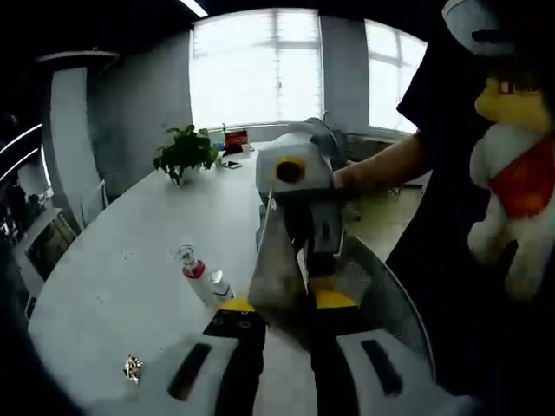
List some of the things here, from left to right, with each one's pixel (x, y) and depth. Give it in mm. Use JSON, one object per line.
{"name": "green potted plant", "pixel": [190, 150], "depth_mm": 872}
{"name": "small white bottle", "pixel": [210, 286], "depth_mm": 319}
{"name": "red box", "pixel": [234, 140], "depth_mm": 1583}

